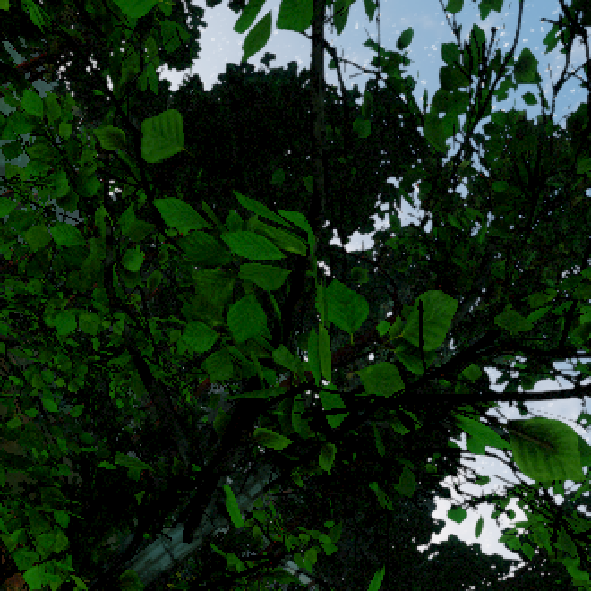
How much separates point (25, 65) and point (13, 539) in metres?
39.1

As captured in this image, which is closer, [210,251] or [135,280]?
[210,251]

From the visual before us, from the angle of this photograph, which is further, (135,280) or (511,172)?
(511,172)

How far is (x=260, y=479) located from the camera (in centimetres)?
502

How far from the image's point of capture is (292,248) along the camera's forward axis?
290cm

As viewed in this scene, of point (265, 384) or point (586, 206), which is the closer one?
point (265, 384)

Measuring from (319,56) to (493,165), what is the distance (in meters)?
3.70

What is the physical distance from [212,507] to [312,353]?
2.23 m

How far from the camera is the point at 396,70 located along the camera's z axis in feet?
28.6

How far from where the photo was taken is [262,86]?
115ft

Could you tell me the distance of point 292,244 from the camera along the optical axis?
2.87m

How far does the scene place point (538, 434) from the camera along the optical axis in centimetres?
188

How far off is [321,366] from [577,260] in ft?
134

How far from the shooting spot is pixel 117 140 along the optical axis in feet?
14.3

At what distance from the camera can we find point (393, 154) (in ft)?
155

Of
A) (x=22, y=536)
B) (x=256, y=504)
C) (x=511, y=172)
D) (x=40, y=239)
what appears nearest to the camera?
(x=22, y=536)

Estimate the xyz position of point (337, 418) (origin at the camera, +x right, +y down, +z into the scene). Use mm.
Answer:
(257, 766, 3448)

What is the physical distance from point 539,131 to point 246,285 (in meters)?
46.5

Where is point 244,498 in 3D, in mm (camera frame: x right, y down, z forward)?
(-453, 1822, 4922)

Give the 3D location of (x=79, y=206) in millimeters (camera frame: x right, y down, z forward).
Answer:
(-2844, -1122, 7674)

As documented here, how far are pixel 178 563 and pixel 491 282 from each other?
33.3 m

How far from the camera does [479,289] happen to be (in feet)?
20.7

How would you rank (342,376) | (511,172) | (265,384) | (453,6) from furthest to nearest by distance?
(342,376)
(511,172)
(453,6)
(265,384)
